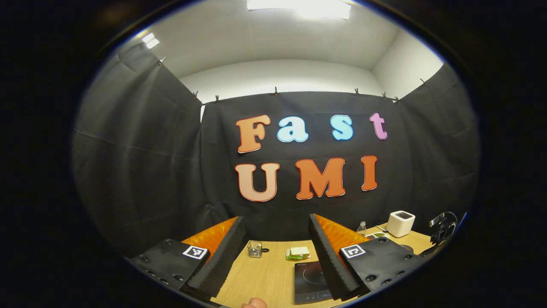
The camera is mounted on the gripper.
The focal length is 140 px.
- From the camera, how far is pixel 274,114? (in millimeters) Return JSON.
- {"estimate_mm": 1002}
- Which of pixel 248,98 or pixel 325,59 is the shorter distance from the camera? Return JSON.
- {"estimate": "pixel 248,98"}
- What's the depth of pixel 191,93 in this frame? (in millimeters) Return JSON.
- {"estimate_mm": 790}
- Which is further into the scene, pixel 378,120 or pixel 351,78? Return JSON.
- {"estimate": "pixel 351,78"}
